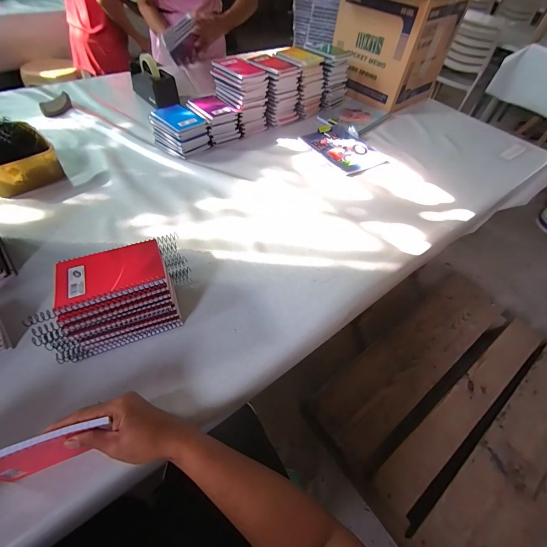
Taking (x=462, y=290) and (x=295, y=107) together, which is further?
(x=462, y=290)

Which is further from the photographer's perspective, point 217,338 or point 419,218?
point 419,218

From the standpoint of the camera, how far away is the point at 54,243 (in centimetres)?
52.5

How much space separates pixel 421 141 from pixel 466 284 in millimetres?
768

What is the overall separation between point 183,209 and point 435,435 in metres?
1.078

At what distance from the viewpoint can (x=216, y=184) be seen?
2.184 feet

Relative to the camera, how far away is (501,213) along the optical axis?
2.104 metres

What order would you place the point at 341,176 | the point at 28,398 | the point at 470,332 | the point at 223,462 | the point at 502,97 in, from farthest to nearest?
the point at 502,97 > the point at 470,332 > the point at 341,176 > the point at 28,398 > the point at 223,462

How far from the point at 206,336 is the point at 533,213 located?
2583mm

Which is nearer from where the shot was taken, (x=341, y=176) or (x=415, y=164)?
(x=341, y=176)

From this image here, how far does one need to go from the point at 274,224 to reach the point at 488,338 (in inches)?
44.83

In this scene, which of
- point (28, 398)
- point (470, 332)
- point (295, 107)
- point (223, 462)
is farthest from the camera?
point (470, 332)

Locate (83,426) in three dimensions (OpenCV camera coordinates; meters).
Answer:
(-0.195, 0.157, 0.279)

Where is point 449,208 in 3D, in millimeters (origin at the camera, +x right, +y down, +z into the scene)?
(422, -155, 649)

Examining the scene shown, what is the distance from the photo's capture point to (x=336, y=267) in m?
0.531

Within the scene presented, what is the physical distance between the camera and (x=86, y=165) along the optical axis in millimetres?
688

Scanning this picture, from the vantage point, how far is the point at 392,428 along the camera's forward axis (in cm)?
92.8

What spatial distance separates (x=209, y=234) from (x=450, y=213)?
1.824 feet

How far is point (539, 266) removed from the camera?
1.631 metres

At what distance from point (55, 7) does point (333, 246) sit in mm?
2319

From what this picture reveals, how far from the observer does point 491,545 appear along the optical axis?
746mm

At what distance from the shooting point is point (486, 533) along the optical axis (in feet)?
2.502

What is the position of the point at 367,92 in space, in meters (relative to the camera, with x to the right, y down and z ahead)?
(0.333, -0.643, 0.962)
